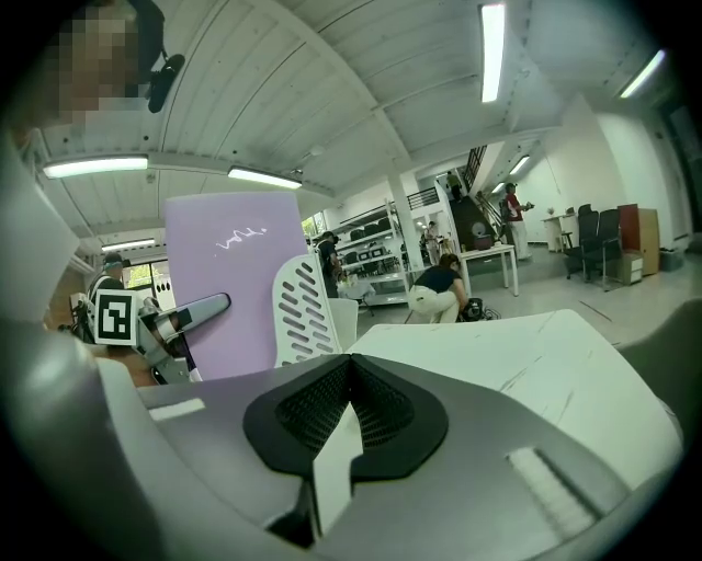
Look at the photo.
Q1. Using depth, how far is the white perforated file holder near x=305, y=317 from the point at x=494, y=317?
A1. Estimated: 7.4 feet.

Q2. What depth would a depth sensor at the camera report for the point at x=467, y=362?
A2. The camera is 1.0 feet from the point at x=467, y=362.

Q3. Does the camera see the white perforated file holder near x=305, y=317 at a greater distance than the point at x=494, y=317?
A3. Nope.

